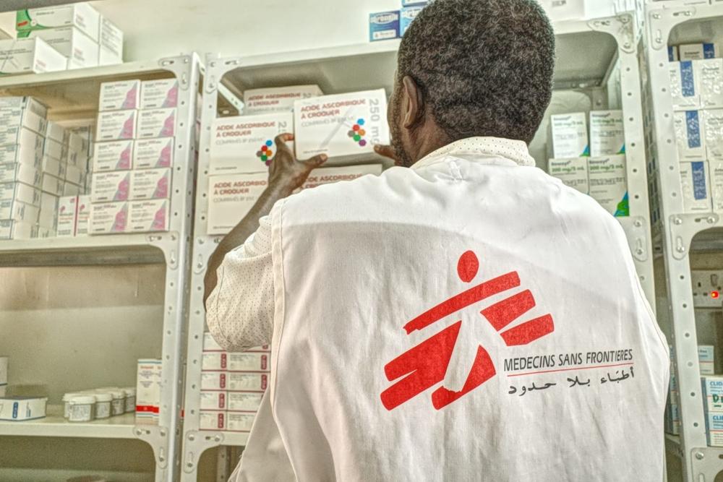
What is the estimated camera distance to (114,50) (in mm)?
2277

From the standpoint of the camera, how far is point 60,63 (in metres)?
2.01

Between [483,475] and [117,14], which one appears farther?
[117,14]

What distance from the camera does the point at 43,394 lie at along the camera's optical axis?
2268 millimetres

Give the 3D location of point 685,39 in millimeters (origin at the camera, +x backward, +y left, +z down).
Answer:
(-1639, -916, -570)

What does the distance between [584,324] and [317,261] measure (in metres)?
0.36

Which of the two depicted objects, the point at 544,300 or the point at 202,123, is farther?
the point at 202,123

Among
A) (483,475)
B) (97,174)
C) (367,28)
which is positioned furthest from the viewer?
(367,28)

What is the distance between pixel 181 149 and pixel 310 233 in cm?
115

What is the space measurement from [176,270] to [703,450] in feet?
4.70

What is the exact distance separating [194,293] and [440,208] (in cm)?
110

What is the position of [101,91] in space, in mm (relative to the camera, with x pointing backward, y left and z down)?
(-1832, 821, -473)

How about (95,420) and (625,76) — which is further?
(95,420)

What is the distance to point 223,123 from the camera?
169cm

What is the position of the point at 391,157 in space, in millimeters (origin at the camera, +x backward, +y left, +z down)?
(-1536, -79, -220)

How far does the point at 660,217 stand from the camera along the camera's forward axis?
148 cm

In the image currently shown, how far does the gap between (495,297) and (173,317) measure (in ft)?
3.96

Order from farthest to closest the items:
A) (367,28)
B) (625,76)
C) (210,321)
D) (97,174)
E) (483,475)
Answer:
1. (367,28)
2. (97,174)
3. (625,76)
4. (210,321)
5. (483,475)

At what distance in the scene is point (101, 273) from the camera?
90.8 inches

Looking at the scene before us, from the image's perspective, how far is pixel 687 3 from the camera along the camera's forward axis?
1.50 meters

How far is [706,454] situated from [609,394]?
801 millimetres

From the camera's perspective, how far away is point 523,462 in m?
0.71

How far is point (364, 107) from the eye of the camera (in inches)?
62.1
